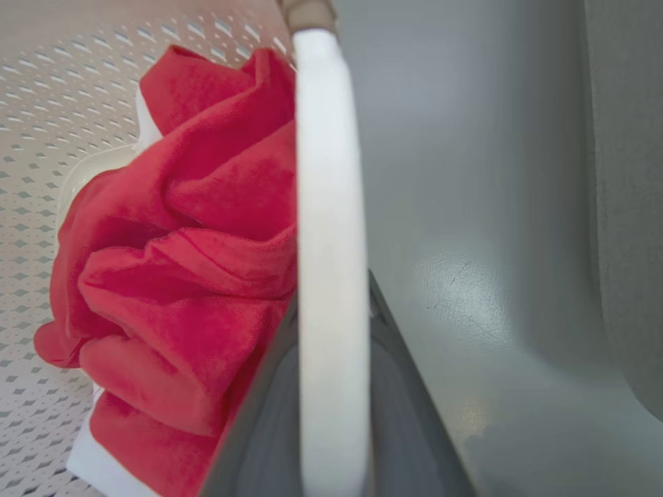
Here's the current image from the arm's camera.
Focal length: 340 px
Question: For this image, determine the depth of the point at (186, 100). Report lengths in cm. Just the number.
Answer: 13.0

Question: For this image, determine the depth of the point at (70, 57). Report lengths in cm. Just the number.
Answer: 18.0

Question: For this image, determine the depth of the point at (599, 341). Report lengths in cm. Just the number.
Answer: 17.9

Question: For this image, determine the depth of the point at (507, 259). Report lengths in cm. Just the number.
Answer: 19.5

Question: For this image, determine the depth of the point at (136, 312). Report lengths in cm. Just the number.
Answer: 11.4

